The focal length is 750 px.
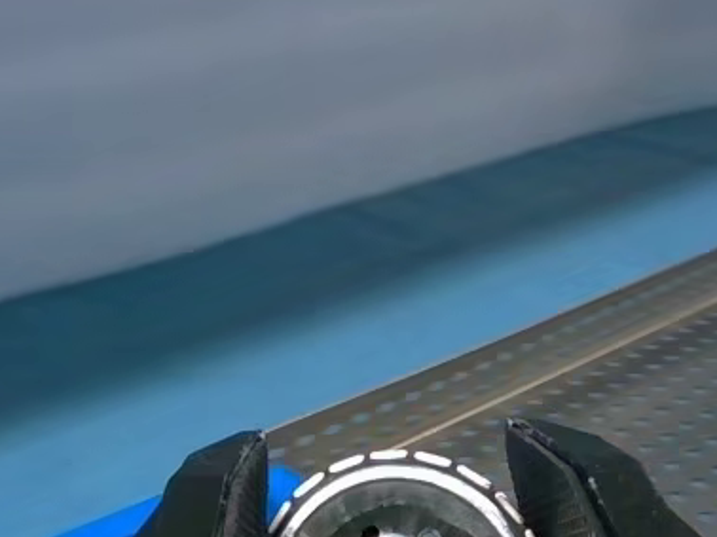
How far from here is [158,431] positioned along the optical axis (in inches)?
16.05

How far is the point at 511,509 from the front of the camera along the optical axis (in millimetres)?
88

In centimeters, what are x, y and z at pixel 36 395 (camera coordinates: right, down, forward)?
(-19.9, 7.9, 44.5)

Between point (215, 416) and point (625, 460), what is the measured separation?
0.36 m

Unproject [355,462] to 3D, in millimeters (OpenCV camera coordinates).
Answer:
(0, 25, 92)

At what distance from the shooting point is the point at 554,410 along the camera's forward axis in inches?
15.66

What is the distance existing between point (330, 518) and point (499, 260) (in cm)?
49.1

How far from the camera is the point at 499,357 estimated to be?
40.3 centimetres

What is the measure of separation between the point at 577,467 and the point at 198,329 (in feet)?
1.45

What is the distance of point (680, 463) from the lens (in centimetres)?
35.0

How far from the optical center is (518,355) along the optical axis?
409 millimetres

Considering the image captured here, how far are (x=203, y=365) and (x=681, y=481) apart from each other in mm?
278

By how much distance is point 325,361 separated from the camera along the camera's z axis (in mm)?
456

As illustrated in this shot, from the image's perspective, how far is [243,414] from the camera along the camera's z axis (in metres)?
0.41

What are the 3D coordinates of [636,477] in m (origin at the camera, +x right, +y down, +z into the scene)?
(0.030, 0.023, 0.080)

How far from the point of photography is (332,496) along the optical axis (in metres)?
0.09
